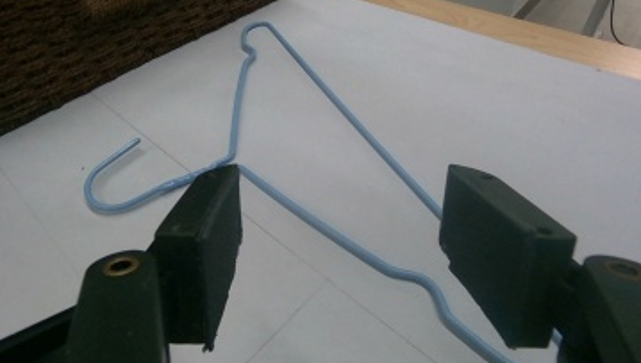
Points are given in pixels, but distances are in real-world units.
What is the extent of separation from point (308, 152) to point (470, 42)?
213mm

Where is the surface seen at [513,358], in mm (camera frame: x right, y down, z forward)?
(87, 80, 179)

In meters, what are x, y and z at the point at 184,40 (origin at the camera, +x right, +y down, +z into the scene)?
(-0.140, -0.145, 0.391)

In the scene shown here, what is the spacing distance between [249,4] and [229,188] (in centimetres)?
39.7

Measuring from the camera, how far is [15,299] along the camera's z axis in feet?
0.681

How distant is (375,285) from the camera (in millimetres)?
206

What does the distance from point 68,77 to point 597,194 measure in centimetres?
40.6

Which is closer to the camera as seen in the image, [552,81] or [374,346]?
[374,346]

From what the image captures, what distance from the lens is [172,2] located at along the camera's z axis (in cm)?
36.3

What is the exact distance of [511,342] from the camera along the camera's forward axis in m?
0.078

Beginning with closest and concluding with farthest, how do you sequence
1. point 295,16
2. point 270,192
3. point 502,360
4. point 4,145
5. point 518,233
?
point 518,233
point 502,360
point 270,192
point 4,145
point 295,16

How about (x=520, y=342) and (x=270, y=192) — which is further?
(x=270, y=192)

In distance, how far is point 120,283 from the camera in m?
0.062

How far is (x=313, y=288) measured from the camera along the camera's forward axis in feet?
0.676

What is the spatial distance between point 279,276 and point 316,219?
43mm

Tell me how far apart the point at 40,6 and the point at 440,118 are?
316mm

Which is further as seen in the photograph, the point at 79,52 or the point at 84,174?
the point at 79,52

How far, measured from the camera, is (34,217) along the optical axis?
24.7 cm

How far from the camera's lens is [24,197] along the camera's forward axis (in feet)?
0.847

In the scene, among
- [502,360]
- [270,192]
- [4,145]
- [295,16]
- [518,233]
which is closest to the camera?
[518,233]

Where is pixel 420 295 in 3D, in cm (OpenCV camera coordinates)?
(5.1, 5.8, 20.1)

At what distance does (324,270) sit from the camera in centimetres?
21.3

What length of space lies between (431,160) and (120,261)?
9.08 inches
